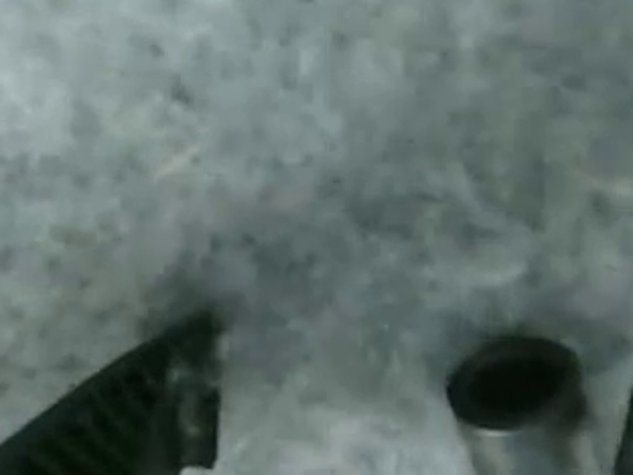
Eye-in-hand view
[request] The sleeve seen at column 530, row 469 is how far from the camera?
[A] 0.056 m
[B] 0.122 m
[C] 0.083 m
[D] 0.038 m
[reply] [B] 0.122 m
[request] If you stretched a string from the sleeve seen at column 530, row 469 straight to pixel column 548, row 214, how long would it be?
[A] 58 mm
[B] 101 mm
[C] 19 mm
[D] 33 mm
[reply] [D] 33 mm
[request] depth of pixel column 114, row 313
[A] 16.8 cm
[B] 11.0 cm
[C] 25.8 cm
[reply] [B] 11.0 cm
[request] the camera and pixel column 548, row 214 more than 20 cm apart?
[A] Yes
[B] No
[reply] [B] No
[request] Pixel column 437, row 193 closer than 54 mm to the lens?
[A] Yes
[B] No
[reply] [B] No
